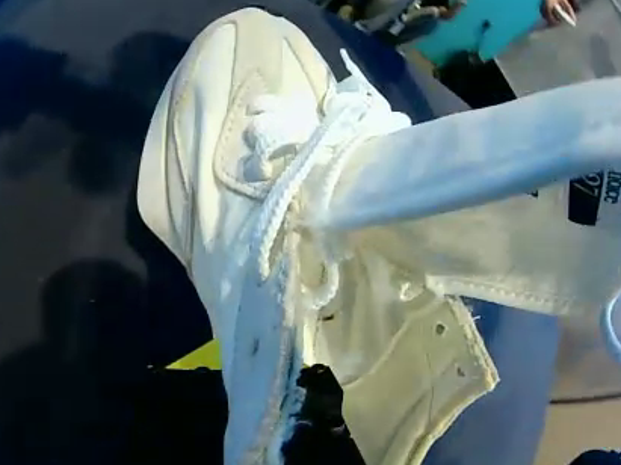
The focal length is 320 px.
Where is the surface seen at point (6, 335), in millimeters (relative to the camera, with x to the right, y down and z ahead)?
(-192, 75, 130)

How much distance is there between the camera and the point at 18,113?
0.528 feet

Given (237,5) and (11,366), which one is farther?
(237,5)

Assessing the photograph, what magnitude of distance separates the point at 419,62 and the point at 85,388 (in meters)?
2.574

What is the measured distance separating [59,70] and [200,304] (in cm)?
23.6

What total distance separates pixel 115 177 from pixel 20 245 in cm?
8.8

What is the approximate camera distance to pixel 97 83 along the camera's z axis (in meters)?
0.202

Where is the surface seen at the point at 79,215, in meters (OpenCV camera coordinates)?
(-0.156, -0.010, 0.177)

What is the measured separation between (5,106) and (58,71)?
0.189 feet

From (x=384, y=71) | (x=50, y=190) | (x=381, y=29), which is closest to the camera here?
(x=50, y=190)

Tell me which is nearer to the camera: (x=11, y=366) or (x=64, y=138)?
(x=11, y=366)

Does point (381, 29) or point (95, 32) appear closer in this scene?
point (95, 32)

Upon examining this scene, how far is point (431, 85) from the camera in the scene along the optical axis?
465 millimetres

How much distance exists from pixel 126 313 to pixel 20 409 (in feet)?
0.367

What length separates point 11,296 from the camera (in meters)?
0.138

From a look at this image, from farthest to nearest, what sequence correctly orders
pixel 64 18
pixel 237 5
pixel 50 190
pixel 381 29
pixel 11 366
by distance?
pixel 381 29 → pixel 237 5 → pixel 64 18 → pixel 50 190 → pixel 11 366

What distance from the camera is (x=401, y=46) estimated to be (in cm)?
183.0

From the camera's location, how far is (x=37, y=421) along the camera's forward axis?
125mm

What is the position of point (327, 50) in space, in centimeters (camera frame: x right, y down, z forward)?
(3.1, -22.3, 35.3)

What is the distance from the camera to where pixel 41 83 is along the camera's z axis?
0.175 meters

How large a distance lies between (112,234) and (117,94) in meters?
0.122

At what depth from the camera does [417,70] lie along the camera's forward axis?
1.506 feet

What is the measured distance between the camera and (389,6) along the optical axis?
60.25 inches
